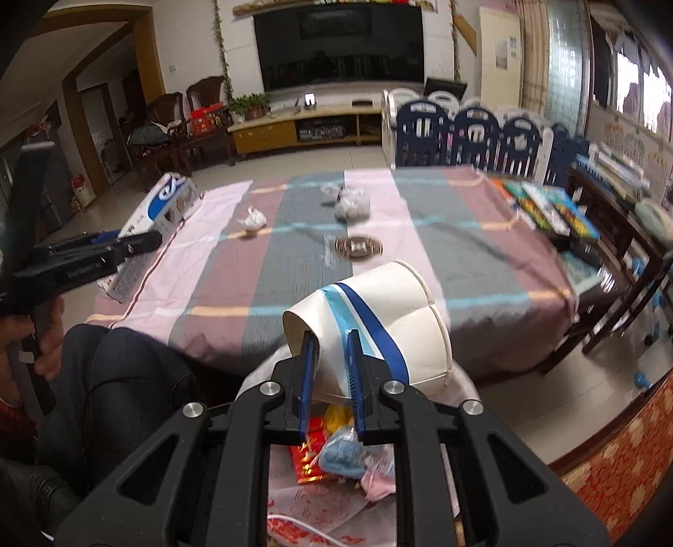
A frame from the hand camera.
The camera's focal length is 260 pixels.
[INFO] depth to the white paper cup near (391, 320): 13.7 centimetres
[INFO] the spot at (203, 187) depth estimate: 202.3 centimetres
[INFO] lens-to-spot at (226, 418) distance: 6.6 centimetres
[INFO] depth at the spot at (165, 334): 33.3 centimetres
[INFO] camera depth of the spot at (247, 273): 42.9 centimetres
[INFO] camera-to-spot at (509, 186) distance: 55.1 centimetres
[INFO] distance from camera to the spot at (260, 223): 51.9 centimetres
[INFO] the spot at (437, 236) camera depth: 45.5 centimetres
